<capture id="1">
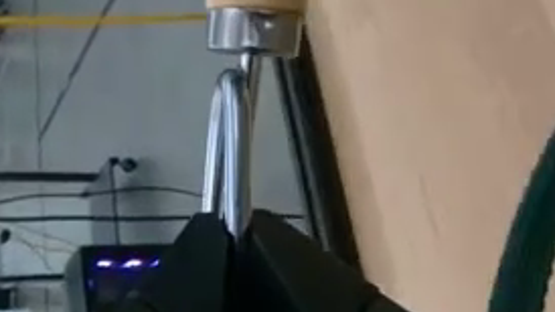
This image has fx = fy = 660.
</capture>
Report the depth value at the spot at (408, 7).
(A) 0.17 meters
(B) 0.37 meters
(B)
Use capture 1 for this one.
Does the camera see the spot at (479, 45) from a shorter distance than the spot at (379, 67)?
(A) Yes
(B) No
(A)
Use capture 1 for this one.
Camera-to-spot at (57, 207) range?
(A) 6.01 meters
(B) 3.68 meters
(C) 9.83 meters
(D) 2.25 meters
(B)
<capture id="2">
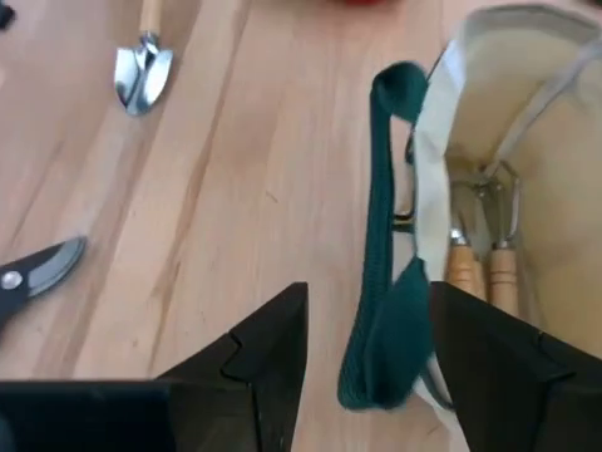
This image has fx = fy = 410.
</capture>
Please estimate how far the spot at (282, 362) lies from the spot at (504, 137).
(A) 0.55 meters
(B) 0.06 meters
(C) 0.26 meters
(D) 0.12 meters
(C)
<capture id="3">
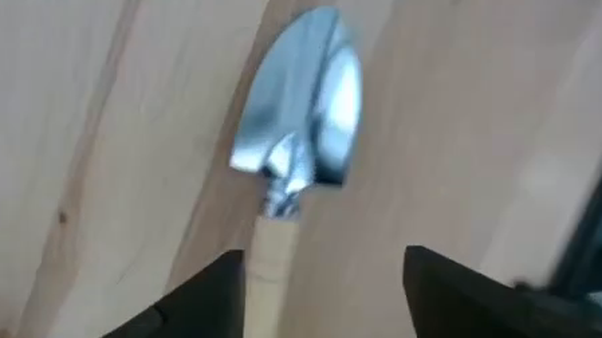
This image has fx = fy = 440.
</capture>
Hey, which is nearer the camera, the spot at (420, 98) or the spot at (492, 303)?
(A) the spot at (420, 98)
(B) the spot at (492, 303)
(B)
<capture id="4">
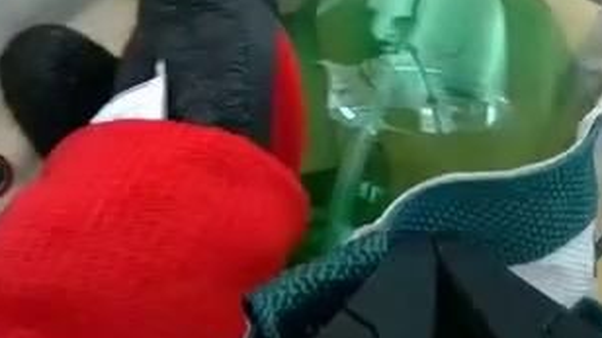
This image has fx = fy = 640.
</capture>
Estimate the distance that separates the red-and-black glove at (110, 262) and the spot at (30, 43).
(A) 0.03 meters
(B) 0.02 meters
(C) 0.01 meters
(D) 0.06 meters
(D)
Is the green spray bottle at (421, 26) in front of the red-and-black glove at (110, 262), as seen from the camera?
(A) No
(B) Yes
(A)
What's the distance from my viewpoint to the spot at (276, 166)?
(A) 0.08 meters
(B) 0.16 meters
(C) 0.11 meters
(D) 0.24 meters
(C)
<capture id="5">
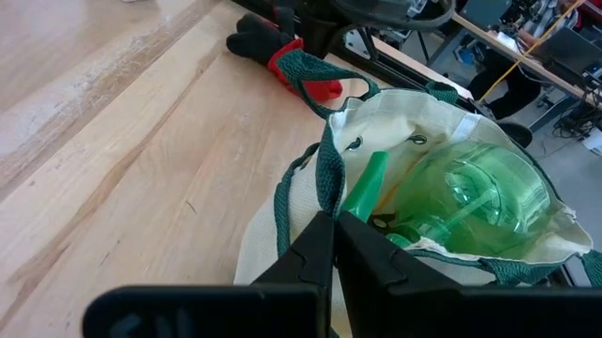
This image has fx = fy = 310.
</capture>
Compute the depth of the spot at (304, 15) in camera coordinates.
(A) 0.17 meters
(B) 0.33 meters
(B)
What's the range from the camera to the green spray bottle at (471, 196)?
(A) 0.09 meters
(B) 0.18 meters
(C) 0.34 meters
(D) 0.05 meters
(B)
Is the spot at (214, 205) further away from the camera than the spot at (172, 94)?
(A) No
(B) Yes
(A)
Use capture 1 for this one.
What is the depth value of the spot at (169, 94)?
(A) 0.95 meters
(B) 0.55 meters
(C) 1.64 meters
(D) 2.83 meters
(D)
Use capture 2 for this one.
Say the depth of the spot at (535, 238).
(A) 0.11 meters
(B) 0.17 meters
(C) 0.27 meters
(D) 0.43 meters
(C)
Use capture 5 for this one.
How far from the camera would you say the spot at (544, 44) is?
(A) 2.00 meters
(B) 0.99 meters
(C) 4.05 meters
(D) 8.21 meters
(A)
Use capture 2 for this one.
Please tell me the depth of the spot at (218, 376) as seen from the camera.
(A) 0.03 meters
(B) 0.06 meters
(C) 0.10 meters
(B)
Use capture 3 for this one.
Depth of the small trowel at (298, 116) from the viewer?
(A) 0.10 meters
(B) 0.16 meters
(B)
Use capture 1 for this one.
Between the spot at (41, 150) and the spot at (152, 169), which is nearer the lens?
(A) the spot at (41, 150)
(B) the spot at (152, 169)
(B)
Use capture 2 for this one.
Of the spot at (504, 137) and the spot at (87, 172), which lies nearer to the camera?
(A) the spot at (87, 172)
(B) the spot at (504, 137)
(B)
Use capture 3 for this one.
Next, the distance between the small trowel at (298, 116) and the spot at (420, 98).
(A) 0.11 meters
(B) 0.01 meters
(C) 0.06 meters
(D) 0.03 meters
(C)
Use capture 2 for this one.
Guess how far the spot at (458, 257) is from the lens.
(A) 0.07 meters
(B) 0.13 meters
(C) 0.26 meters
(C)
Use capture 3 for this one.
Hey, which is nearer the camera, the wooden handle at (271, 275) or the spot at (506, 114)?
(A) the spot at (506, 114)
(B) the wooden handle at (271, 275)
(B)
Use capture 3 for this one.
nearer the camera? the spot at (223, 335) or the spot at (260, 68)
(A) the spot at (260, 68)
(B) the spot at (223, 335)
(B)
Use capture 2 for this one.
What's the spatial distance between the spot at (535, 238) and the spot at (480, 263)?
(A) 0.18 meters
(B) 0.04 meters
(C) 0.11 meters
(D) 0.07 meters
(B)
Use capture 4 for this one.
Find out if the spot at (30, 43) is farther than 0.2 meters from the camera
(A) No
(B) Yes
(A)
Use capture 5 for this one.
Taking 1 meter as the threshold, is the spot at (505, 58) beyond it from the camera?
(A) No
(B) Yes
(B)
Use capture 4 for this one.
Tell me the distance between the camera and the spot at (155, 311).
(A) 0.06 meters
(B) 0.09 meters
(B)
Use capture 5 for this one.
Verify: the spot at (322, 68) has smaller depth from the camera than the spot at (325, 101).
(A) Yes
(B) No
(A)
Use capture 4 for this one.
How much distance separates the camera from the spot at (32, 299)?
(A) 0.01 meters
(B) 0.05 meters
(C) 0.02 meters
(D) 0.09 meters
(D)
